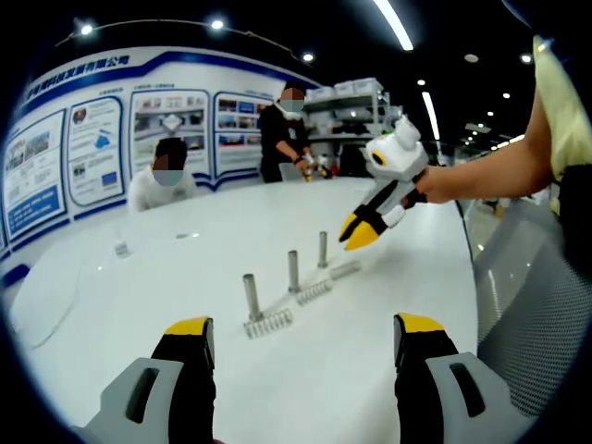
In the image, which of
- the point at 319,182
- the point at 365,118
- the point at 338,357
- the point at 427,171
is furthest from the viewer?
the point at 365,118

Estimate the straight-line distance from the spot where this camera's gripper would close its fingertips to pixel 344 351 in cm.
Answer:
8.6

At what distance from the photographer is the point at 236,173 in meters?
2.322

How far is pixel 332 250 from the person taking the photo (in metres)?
0.367

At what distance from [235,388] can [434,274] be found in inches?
12.66

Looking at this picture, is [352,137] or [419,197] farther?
[352,137]

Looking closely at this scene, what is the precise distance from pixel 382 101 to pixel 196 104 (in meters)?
2.317

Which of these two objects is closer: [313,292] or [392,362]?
[392,362]

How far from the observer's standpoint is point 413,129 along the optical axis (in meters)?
0.205

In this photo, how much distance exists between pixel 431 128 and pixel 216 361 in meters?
4.482

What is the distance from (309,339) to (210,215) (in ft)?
1.864

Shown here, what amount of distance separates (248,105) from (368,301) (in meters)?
2.684

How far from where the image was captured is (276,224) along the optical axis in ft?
1.700

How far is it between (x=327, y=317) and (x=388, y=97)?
9.681 ft

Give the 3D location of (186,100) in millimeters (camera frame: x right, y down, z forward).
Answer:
(-1254, -1400, 1557)

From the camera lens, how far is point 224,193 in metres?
1.015

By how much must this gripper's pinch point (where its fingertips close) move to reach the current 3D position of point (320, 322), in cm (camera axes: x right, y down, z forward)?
(1.9, 4.8, 8.5)

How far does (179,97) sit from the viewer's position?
149.1cm

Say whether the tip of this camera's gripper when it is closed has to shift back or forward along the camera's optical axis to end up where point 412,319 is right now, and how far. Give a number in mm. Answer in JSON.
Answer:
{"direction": "back", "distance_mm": 25}

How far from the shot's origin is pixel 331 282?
0.892 feet

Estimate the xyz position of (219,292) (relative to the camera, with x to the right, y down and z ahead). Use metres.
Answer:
(-0.112, 0.092, 0.247)

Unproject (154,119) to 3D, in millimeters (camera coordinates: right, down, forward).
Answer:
(-1491, -1104, 1373)

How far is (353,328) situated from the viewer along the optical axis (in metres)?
0.187

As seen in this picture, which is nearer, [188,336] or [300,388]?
[188,336]

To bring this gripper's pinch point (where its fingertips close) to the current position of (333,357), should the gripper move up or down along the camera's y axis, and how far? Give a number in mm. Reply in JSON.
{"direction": "down", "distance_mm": 65}

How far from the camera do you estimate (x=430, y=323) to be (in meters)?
0.082

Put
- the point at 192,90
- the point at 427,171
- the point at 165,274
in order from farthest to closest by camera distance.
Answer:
1. the point at 192,90
2. the point at 165,274
3. the point at 427,171
